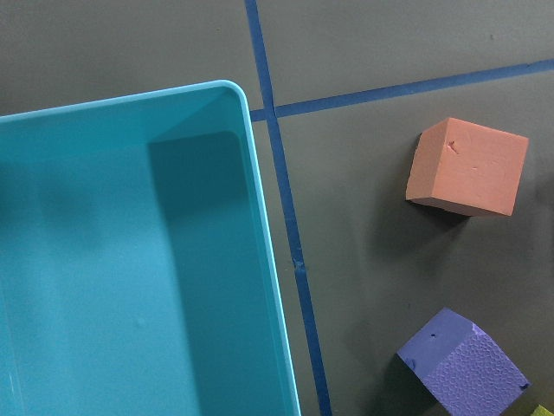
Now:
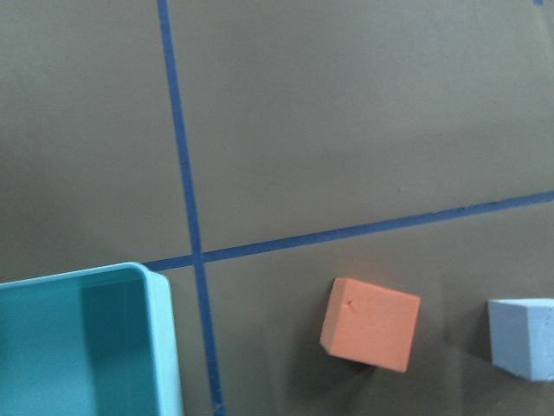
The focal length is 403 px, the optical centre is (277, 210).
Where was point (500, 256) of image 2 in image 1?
out of view
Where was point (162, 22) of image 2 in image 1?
out of view
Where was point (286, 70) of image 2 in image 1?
out of view
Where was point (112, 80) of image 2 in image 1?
out of view
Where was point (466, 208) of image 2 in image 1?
out of view
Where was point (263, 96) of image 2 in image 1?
out of view
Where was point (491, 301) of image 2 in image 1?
out of view
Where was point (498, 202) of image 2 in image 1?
out of view
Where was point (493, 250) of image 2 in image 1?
out of view
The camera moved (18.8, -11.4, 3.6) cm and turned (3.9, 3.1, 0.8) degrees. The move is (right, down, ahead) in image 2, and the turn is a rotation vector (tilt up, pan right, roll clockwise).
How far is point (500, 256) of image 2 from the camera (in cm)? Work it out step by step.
In image 1: out of view, so can't triangulate
Estimated depth: about 35.8 cm
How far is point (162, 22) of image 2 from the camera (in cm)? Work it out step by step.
In image 1: out of view, so can't triangulate
Estimated depth: about 34.6 cm
